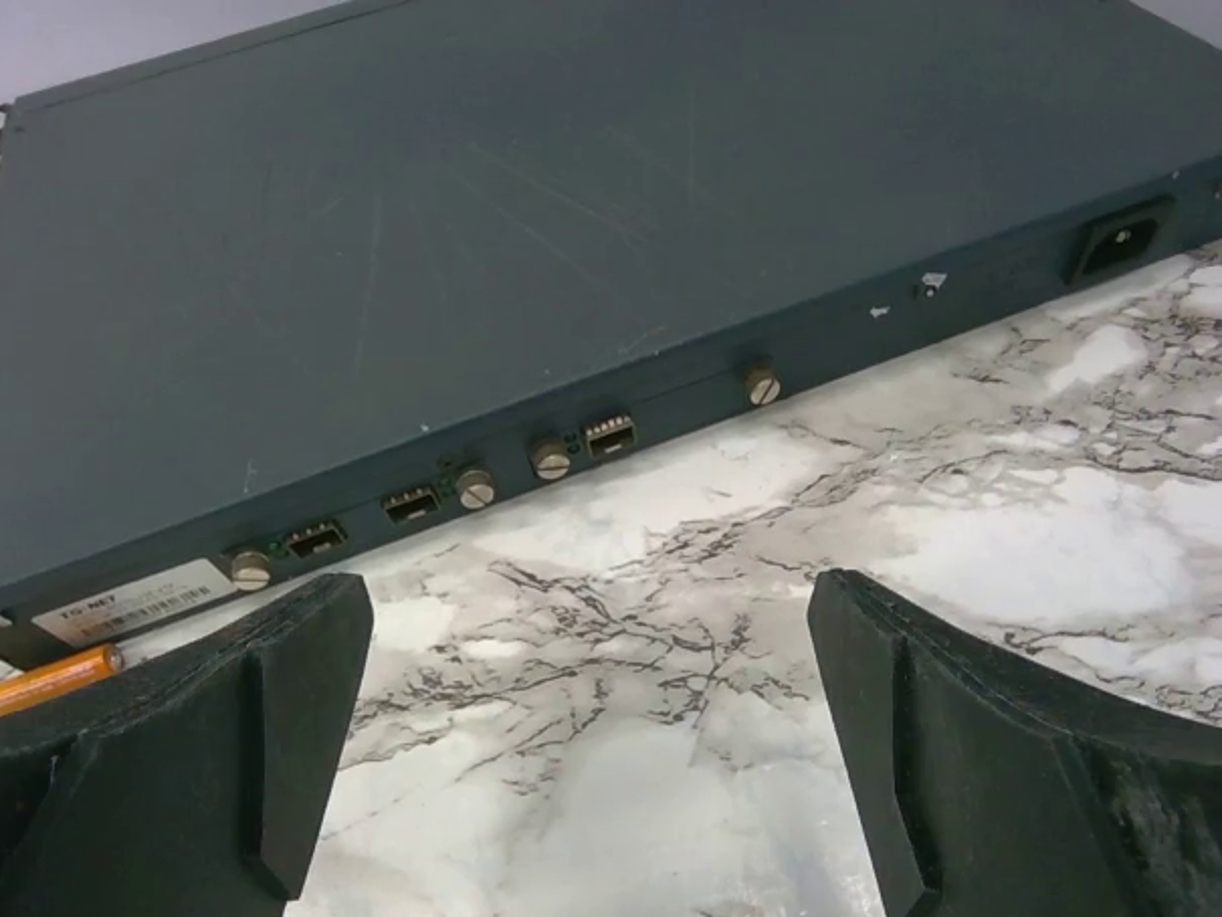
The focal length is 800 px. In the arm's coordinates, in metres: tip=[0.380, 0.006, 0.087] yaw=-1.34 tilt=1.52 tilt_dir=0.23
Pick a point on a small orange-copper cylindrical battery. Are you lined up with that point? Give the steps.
Small orange-copper cylindrical battery: pixel (5, 695)
Spot straight below the gripper: (630, 735)
Error right in the image ≈ -0.179 m
Error up in the image ≈ 0.016 m
Image right, in the arm's axes = (cos(yaw), sin(yaw)) = (cos(-1.34), sin(-1.34)) = (0.229, -0.973)
Image up, in the arm's axes = (-sin(yaw), cos(yaw)) = (0.973, 0.229)
Move = error right × image right + error up × image up = -0.179 × (0.229, -0.973) + 0.016 × (0.973, 0.229) = (-0.025, 0.178) m
Target = tip + move = (0.380, 0.006) + (-0.025, 0.178) = (0.355, 0.184) m
Distance to move = √((-0.025)² + 0.178²) = 0.180 m
Lined up (within 0.02 m)? 0.180 ≥ 0.02, so no
